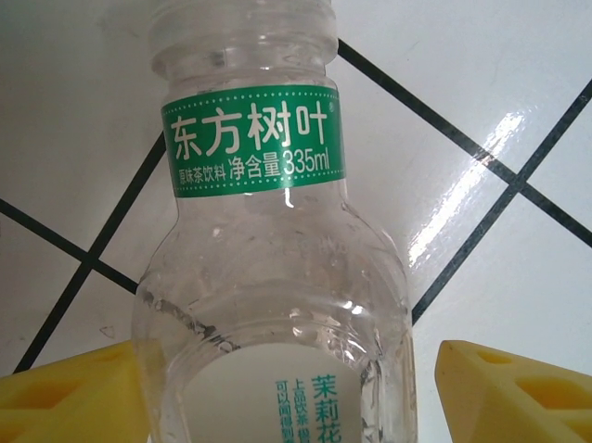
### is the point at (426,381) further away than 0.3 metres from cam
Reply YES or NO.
NO

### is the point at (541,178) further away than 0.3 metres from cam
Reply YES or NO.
NO

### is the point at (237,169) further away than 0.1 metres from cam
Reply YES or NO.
NO

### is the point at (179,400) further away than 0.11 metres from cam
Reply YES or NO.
NO

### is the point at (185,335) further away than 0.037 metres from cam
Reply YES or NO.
YES

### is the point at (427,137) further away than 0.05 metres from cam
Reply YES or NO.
YES

